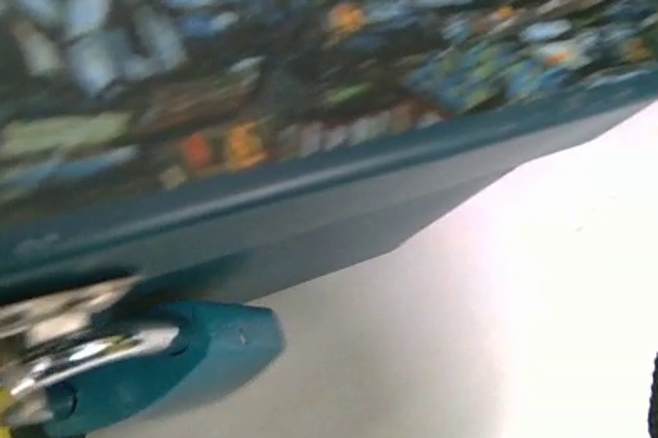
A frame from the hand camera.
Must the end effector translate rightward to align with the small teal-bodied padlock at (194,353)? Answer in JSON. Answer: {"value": false}
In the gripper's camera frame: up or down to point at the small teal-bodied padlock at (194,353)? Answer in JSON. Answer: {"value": "up"}
